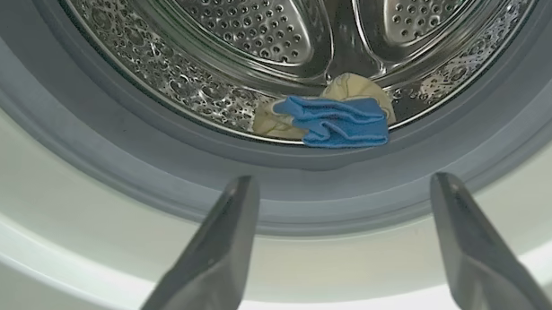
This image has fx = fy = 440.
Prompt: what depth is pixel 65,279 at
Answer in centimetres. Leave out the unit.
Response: 27.4

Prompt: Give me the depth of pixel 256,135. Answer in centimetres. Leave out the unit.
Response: 31.4

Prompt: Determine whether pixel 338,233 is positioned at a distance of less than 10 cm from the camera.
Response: No.

